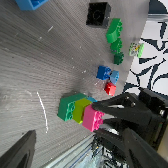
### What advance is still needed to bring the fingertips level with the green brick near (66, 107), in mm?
68 millimeters

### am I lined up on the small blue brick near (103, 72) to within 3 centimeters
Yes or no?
No

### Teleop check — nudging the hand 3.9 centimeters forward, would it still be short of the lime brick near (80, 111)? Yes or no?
Yes

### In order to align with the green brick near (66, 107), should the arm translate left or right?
Left

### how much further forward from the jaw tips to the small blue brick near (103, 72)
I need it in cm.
18 centimeters

